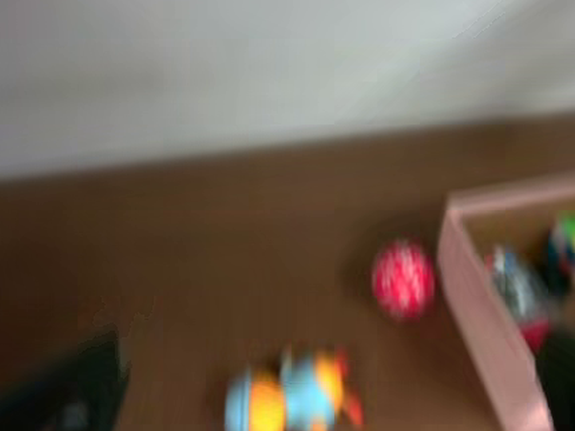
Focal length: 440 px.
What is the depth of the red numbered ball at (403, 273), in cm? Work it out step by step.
Actual size ~ 7.7 cm
Edges: (403, 241), (403, 317)
Size in the image = 317 - 241 = 76 px
Depth = focal length * actual size / size in the image = 440 * 7.7 / 76 = 44.6 cm
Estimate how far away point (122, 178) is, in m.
0.63
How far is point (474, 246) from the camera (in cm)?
47.2
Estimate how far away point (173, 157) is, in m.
0.66
